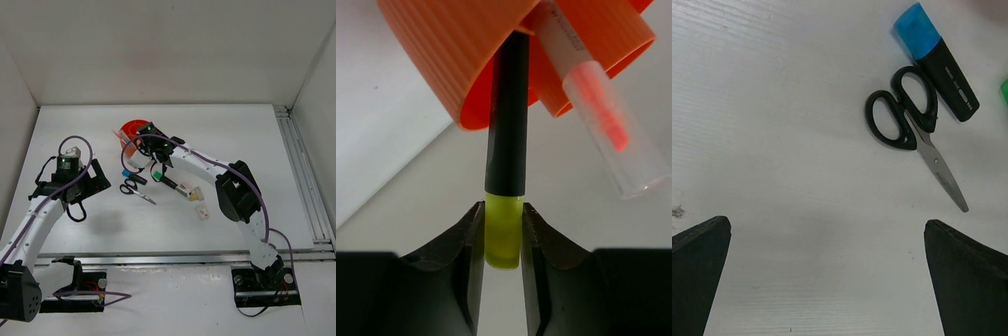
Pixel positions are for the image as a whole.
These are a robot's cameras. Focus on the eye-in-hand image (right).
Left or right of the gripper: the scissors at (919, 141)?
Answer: right
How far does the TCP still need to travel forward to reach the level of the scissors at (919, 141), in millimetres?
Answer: 125 mm
